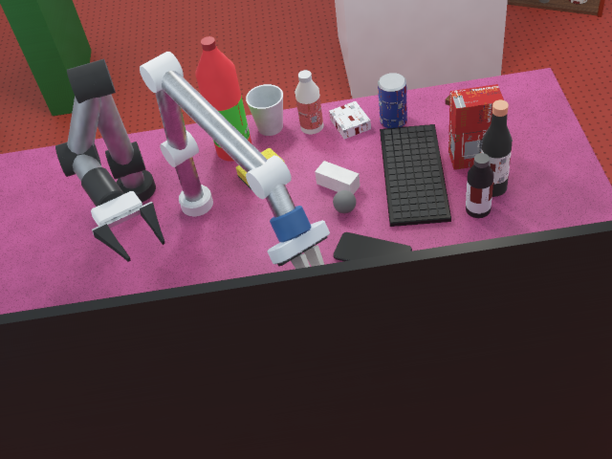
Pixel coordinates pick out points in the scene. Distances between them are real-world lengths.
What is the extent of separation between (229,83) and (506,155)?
610mm

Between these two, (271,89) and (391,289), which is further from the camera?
(271,89)

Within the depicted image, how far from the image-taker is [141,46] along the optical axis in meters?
3.582

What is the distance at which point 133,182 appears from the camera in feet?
5.851

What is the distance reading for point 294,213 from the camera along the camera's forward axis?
4.572 ft

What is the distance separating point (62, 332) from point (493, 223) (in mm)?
894

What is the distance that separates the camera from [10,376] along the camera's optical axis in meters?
1.343

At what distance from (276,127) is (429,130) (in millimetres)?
365

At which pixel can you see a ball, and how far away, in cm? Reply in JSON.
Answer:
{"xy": [344, 202], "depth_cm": 168.3}

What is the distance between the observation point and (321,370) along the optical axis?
1.433 m

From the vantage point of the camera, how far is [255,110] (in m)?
1.848

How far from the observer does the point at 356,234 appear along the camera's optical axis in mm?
1665

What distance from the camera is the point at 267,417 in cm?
153.9

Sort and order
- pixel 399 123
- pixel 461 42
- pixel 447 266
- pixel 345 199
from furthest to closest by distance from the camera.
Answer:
pixel 461 42
pixel 399 123
pixel 345 199
pixel 447 266

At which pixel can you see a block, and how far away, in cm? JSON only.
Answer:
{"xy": [337, 178], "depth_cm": 173.8}

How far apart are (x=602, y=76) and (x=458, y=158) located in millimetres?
1633

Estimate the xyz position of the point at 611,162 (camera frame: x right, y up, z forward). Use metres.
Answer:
(1.077, 0.238, 2.779)

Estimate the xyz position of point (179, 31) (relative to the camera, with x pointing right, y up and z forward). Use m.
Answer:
(-0.583, 0.914, 3.628)

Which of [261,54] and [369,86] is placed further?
[261,54]
